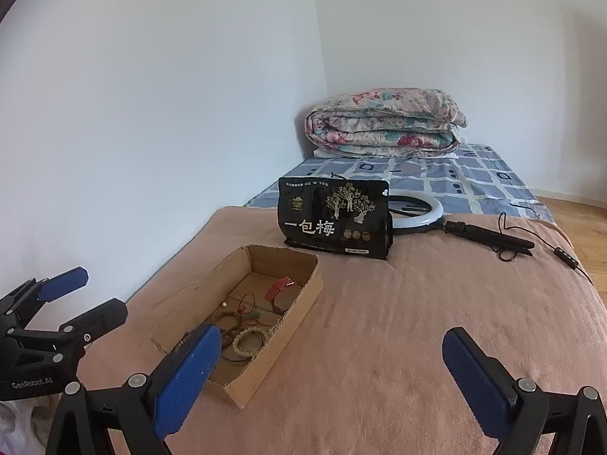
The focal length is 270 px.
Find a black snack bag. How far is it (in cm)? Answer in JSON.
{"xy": [345, 216], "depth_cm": 51.5}
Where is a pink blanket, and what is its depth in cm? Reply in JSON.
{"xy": [360, 416], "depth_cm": 26.2}
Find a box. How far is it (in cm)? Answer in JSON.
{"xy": [253, 267], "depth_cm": 51.2}
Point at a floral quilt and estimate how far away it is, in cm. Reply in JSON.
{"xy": [381, 122], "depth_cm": 110.6}
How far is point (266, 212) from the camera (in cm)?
75.2
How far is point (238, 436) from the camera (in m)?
0.247
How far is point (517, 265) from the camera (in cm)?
43.5
